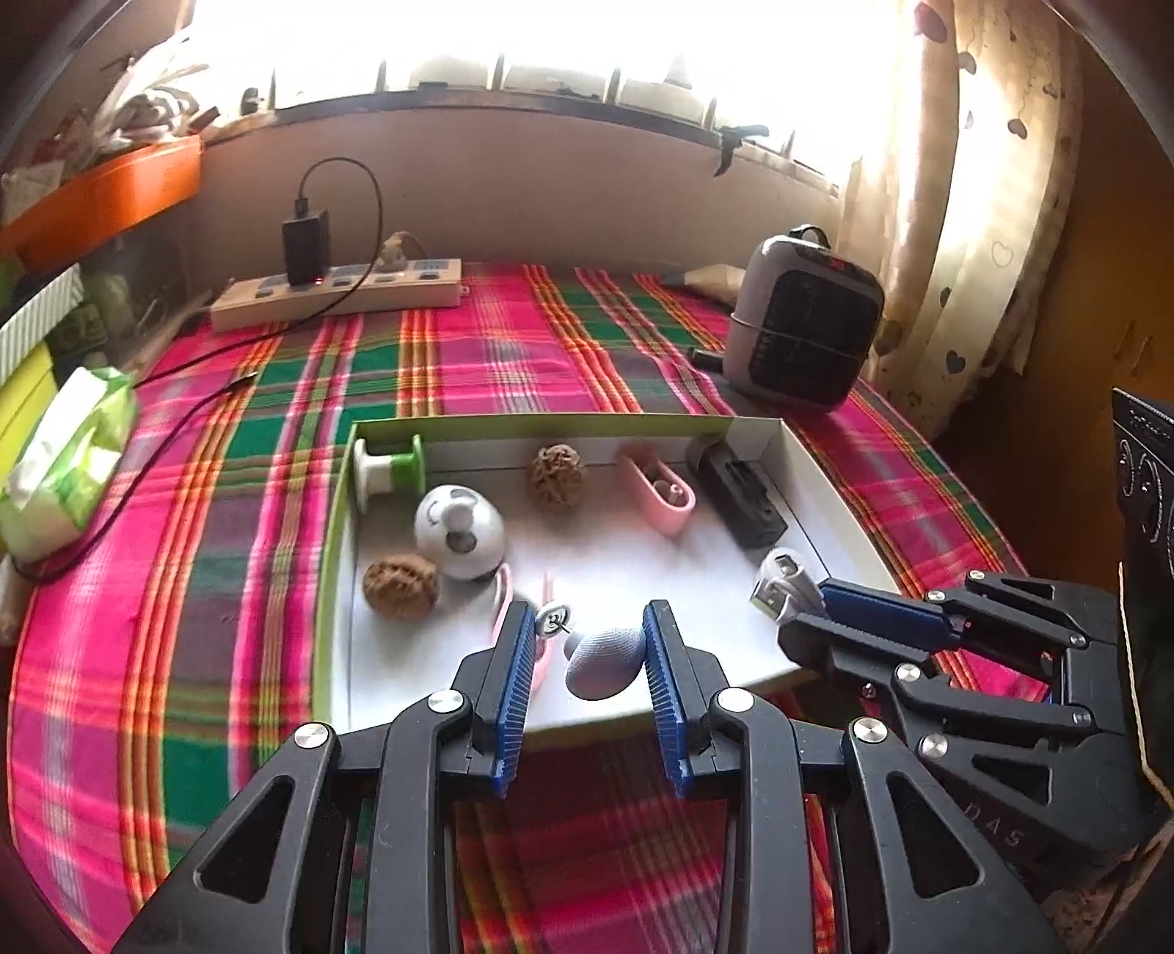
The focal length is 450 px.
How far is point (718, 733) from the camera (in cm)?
7.3
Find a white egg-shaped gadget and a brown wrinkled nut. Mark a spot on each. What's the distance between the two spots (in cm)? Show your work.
White egg-shaped gadget: at (459, 525), depth ≈ 17.6 cm
Brown wrinkled nut: at (400, 580), depth ≈ 15.0 cm
Difference across the image ≈ 2.4 cm
Depth difference = 17.6 - 15.0 = 2.6 cm
Distance = sqrt(difference across the image^2 + depth difference^2) = sqrt(2.4^2 + 2.6^2) = 3.5 cm
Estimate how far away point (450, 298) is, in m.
0.361
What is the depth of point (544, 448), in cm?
22.9
